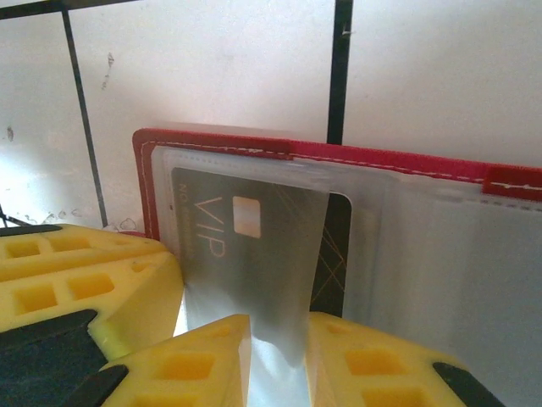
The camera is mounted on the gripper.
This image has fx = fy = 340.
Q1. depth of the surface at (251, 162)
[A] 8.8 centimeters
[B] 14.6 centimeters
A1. A

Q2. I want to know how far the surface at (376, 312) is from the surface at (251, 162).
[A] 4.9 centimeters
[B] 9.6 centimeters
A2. A

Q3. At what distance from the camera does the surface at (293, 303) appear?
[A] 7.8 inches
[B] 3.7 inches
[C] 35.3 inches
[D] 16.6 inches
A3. B

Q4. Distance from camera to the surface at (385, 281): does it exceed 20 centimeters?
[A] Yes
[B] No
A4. B

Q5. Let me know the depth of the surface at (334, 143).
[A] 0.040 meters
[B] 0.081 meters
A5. B

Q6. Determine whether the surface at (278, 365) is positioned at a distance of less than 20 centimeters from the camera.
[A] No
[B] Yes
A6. B

